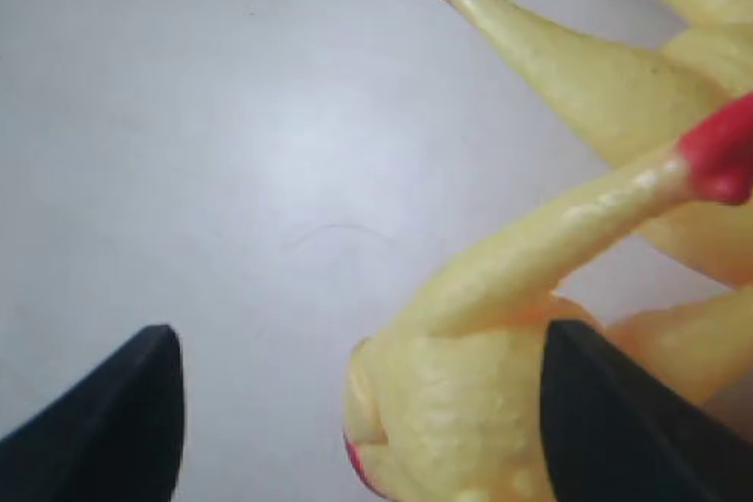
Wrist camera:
Your fingertips get to the chicken at (443,386) if you move the hand 2 cm to the right, 5 cm down and 7 cm forward.
